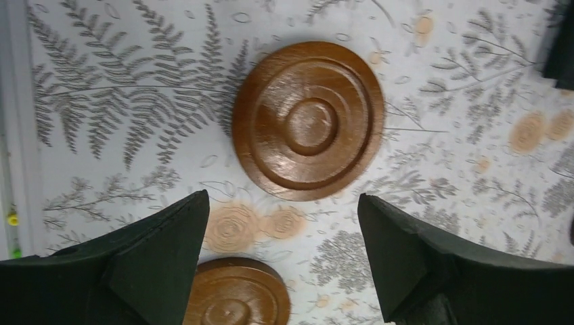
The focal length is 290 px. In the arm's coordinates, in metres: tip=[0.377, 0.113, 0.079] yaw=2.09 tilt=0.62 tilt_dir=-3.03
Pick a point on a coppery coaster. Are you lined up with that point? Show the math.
Coppery coaster: at (309, 108)
Spot straight below the gripper: (263, 169)
Gap right in the image ≈ 0.032 m
Gap up in the image ≈ 0.040 m
Image right, in the arm's axes = (cos(yaw), sin(yaw)) = (cos(2.09), sin(2.09)) = (-0.496, 0.868)
Image up, in the arm's axes = (-sin(yaw), cos(yaw)) = (-0.868, -0.496)
Move = gap right × image right + gap up × image up = 0.032 × (-0.496, 0.868) + 0.040 × (-0.868, -0.496) = (-0.051, 0.008) m
Goal = tip + move = (0.377, 0.113) + (-0.051, 0.008) = (0.326, 0.121) m
Length of the move = √((-0.051)² + 0.008²) = 0.052 m
Lined up (within 0.02 m)? 0.052 ≥ 0.02, so no
